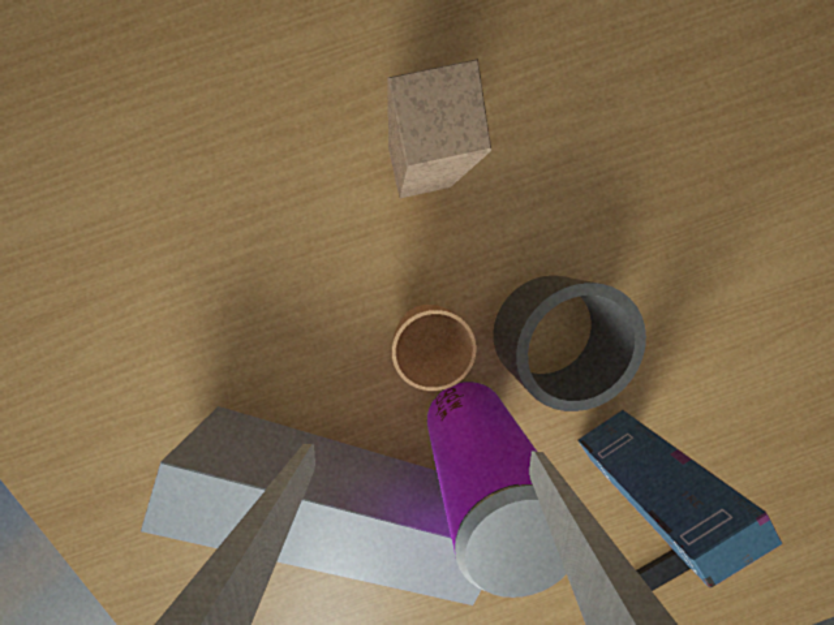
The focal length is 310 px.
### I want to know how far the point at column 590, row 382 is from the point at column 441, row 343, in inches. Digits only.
4.6

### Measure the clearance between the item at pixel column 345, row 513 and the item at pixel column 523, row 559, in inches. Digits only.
1.0

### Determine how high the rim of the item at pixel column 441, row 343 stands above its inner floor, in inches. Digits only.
1.9

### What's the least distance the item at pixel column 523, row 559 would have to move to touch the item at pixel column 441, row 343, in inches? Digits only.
1.0

